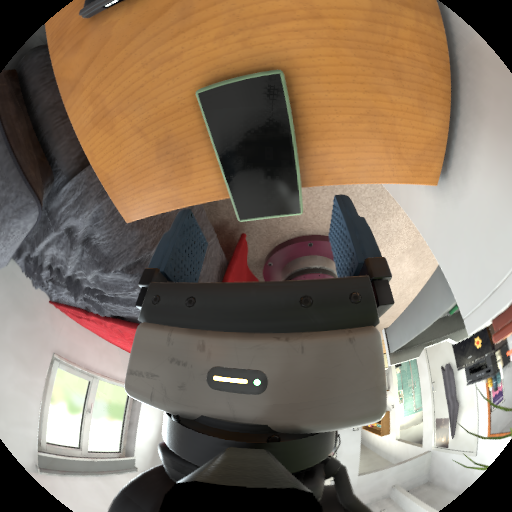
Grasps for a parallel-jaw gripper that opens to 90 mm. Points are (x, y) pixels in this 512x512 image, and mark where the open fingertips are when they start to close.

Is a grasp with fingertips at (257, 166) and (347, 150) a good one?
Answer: No

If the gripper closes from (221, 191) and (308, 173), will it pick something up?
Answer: Yes

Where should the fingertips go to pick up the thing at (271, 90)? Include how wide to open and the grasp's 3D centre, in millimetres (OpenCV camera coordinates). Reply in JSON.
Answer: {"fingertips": [[209, 163], [308, 146]], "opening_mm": 90, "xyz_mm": [1, -90, 148]}

